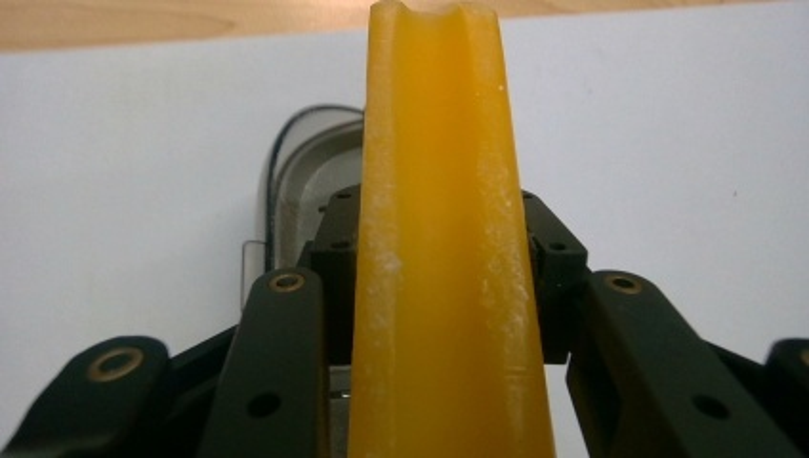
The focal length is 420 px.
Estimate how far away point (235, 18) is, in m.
0.217
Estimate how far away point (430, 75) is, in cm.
9.1
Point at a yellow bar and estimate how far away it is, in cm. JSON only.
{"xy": [447, 388], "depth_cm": 6.7}
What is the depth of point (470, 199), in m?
0.081
